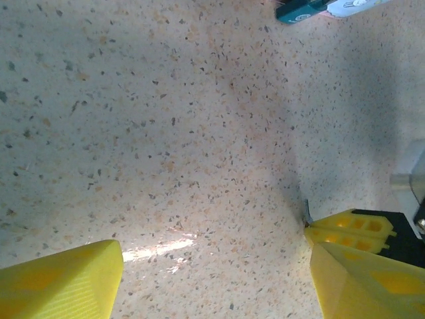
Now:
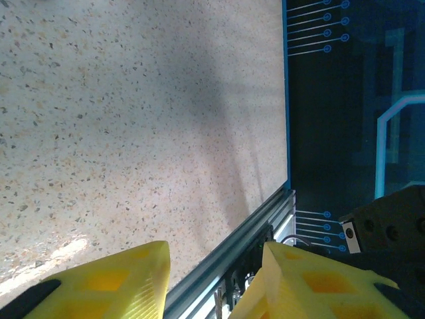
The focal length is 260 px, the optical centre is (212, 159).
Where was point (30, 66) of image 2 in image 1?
[271, 80]
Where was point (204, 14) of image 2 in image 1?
[394, 36]
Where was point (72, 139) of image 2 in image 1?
[285, 148]
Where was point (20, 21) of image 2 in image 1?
[272, 43]
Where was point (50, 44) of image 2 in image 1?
[285, 62]
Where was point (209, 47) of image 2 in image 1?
[393, 71]
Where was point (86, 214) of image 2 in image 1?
[282, 220]
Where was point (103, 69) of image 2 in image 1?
[314, 86]
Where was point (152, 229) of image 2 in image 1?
hidden
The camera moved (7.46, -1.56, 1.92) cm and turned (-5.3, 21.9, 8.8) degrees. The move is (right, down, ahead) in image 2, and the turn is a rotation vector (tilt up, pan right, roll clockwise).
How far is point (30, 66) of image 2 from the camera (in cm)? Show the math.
In image 1: (271, 80)
Lens distortion: small
Corrected for the turn = (271, 80) rotated by (5.3, -21.9, -8.8) degrees = (156, 52)
Shift in x = 156 − 30 = 126 px
Pixels from centre = 156 − 212 = -56 px
Depth = (focal length × move right − pixels from centre × move ahead) / shift = (260 × 7.46 − (-56) × 1.92) / 126 = (1939.6 − (-107.52)) / 126 = 2047.12 / 126 = 16.2 cm
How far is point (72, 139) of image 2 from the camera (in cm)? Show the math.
In image 1: (285, 148)
Lens distortion: small
Corrected for the turn = (285, 148) rotated by (5.3, -21.9, -8.8) degrees = (180, 121)
Shift in x = 180 − 72 = 108 px
Pixels from centre = 180 − 212 = -32 px
Depth = (focal length × move right − pixels from centre × move ahead) / shift = (260 × 7.46 − (-32) × 1.92) / 108 = (1939.6 − (-61.44)) / 108 = 2001.04 / 108 = 18.5 cm
